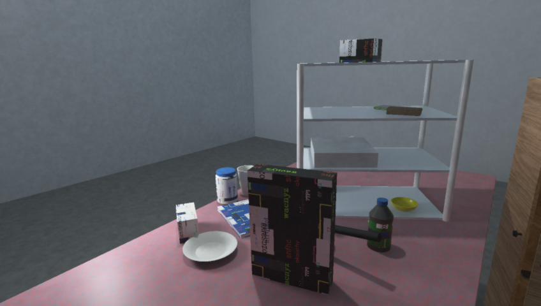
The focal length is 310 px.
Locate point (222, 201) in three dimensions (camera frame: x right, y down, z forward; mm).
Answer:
(-189, 189, 1217)

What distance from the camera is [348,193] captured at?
1.283m

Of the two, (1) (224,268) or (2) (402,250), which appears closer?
(1) (224,268)

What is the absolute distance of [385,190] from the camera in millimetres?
1300

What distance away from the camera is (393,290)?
29.42 inches

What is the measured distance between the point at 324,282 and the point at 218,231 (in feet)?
1.284

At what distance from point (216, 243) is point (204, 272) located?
0.441 ft

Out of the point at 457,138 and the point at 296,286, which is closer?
the point at 296,286

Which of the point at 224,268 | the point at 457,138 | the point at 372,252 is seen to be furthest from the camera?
the point at 457,138

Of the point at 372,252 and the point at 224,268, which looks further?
the point at 372,252

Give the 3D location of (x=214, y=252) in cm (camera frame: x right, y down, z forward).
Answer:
(-16.4, 29.1, 91.0)

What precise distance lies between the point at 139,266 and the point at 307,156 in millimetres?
683

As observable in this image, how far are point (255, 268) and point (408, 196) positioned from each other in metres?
0.752

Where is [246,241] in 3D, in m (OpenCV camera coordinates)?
(-0.075, 0.276, 0.969)

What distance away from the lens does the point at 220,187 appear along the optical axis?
47.34 inches

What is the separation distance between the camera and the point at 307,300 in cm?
72.2

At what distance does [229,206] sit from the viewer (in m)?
1.179

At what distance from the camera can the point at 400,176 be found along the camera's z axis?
148.4cm

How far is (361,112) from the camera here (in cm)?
111.4

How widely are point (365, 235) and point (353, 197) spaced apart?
475mm

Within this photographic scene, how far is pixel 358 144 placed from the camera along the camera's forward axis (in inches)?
45.49

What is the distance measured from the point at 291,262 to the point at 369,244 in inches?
11.49

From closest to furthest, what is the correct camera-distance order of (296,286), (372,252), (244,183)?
1. (296,286)
2. (372,252)
3. (244,183)
